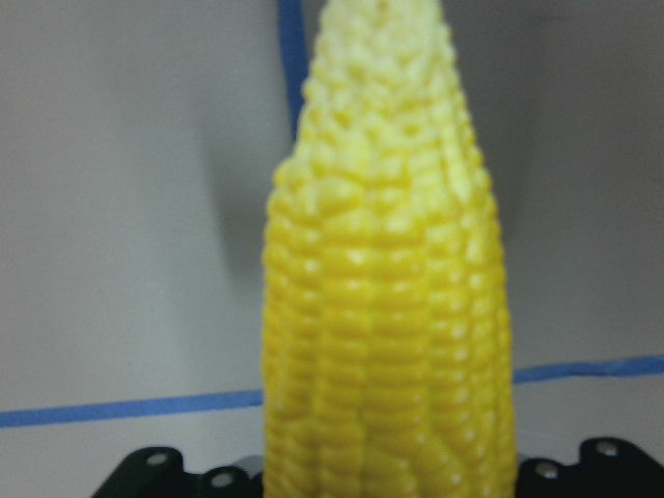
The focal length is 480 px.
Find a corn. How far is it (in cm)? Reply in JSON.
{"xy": [388, 368], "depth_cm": 9.3}
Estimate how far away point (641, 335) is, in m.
0.204
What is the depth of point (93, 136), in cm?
18.1
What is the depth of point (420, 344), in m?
0.092
